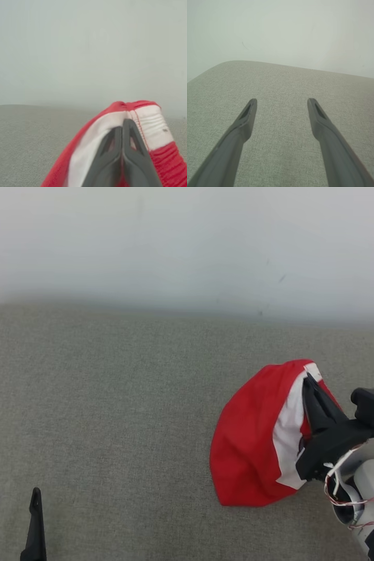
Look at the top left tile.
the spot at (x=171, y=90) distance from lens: 0.482 m
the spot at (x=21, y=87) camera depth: 0.779 m
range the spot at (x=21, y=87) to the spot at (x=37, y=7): 0.296 m
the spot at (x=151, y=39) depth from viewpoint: 0.460 m
